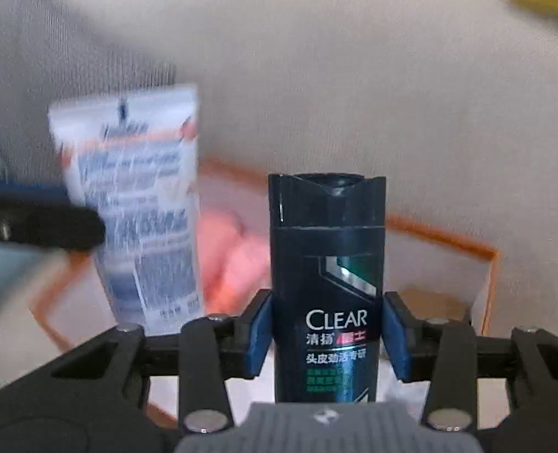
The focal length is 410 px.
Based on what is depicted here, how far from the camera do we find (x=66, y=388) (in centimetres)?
6.5

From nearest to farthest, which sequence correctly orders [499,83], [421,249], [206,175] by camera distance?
[499,83] → [421,249] → [206,175]

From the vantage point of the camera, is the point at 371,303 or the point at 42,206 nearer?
the point at 371,303

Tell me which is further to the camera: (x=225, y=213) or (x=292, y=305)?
(x=225, y=213)

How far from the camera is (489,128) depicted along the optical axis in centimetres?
27.8

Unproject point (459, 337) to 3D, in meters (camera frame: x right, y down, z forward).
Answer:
(0.039, 0.025, 0.085)

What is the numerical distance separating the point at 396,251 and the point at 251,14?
0.811 ft

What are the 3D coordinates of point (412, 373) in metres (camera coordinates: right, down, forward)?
(0.030, 0.034, 0.090)

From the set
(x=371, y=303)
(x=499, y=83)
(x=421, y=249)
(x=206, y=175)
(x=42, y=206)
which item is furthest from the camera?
(x=206, y=175)

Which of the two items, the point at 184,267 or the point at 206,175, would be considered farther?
the point at 206,175

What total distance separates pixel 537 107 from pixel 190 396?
294 mm

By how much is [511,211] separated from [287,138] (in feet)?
0.666

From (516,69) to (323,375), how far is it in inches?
10.16

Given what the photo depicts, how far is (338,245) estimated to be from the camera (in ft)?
0.370

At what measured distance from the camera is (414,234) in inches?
12.82

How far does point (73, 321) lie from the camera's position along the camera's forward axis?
298 mm

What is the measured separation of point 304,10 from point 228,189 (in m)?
0.182

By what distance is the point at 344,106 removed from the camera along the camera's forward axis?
13.22 inches

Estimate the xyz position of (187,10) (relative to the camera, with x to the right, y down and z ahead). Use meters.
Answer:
(-0.098, -0.211, 0.376)

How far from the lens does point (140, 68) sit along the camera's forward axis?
367 millimetres

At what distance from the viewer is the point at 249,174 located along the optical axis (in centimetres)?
38.3

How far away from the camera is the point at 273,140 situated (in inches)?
15.15

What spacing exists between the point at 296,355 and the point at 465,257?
0.785 feet
